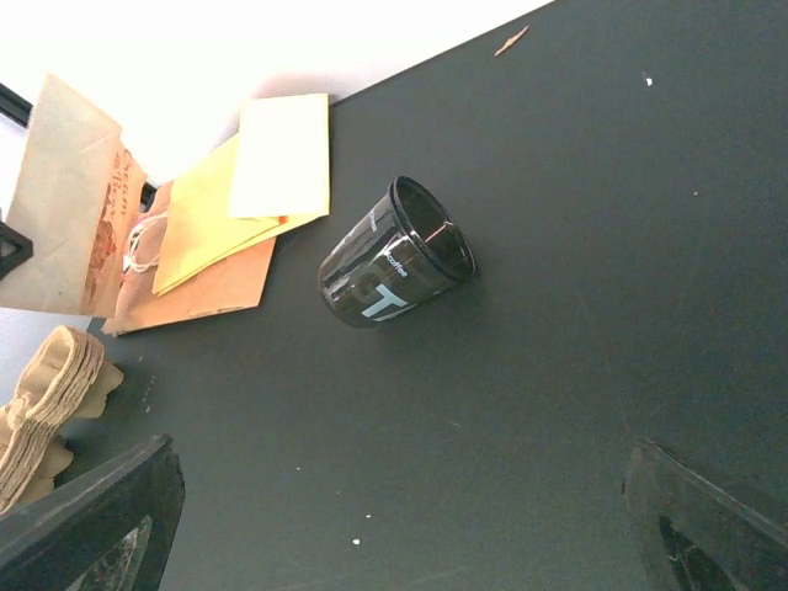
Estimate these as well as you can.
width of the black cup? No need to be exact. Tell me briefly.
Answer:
0.07 m wide.
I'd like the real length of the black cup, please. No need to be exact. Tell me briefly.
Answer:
Around 0.11 m long.
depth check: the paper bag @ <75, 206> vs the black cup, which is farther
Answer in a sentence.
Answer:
I'd go with the paper bag.
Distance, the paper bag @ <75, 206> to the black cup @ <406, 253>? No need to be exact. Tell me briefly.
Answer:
Best guess: 0.39 m.
